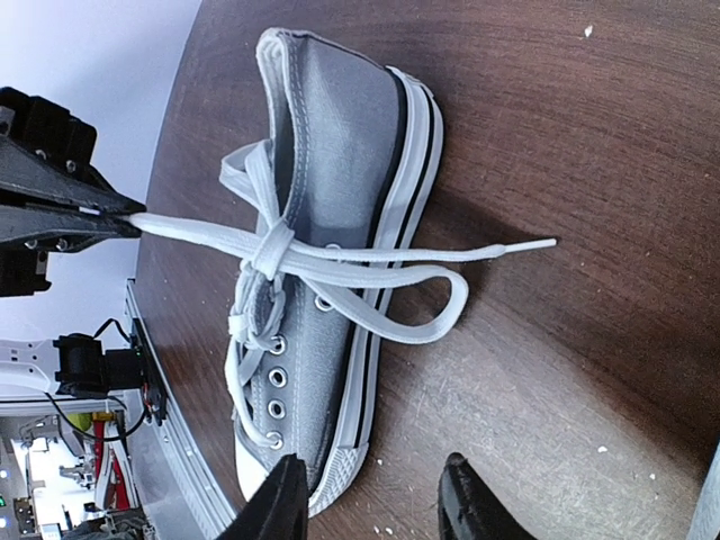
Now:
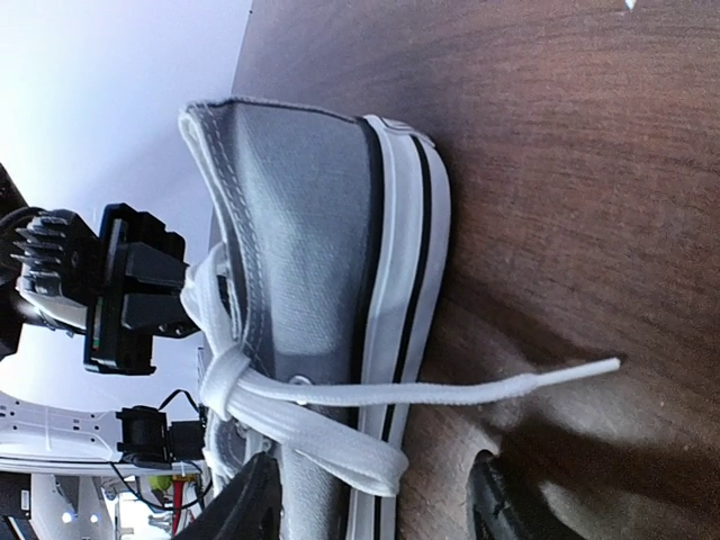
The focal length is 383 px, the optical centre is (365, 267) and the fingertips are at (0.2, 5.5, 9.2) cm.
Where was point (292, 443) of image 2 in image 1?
[327, 288]
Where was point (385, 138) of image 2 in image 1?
[407, 85]
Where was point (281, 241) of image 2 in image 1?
[335, 142]
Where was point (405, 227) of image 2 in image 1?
[417, 146]
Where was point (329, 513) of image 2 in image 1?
[336, 369]
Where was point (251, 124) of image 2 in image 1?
[320, 55]
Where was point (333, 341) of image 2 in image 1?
[363, 217]
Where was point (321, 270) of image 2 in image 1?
[362, 165]
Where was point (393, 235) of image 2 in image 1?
[409, 150]
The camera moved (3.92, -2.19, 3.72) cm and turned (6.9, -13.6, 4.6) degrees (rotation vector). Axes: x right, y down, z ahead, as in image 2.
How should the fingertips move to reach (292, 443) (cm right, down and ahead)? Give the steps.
Match in image 1: (327, 288)
Lens distortion: large, but it mostly cancels out here
Corrected for the turn = (327, 288) rotated by (-6.9, 13.6, -4.6) degrees = (422, 335)
Shift in x = 422 - 292 = 130 px
Pixels from centre = 422 - 365 = 57 px
Depth = (focal length * move right - pixels from centre * move ahead) / shift = (383 * 3.92 - 57 * 3.72) / 130 = (1501.36 - 212.04) / 130 = 1289.32 / 130 = 9.9 cm
Right of the camera ~ -2.1 cm
Down from the camera ~ 5.0 cm
From the fingertips = (right, down, depth) - fingertips = (-2.1, 5.0, 9.9) - (0.2, 5.5, 9.2) = (-2.3, -0.5, 0.7) cm
Between the fingers? maybe
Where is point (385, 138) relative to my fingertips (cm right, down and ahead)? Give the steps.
Match in image 1: (407, 85)
Lens distortion: large, but it mostly cancels out here
Corrected for the turn = (407, 85) rotated by (-6.9, 13.6, -4.6) degrees = (485, 125)
Shift in x = 485 - 385 = 100 px
Pixels from centre = 485 - 365 = 120 px
Depth = (focal length * move right - pixels from centre * move ahead) / shift = (383 * 3.92 - 120 * 3.72) / 100 = (1501.36 - 446.4) / 100 = 1054.96 / 100 = 10.5 cm
Right of the camera ~ 0.6 cm
Down from the camera ~ -3.7 cm
From the fingertips = (right, down, depth) - fingertips = (0.6, -3.7, 10.5) - (0.2, 5.5, 9.2) = (0.4, -9.2, 1.3) cm
Between the fingers? no
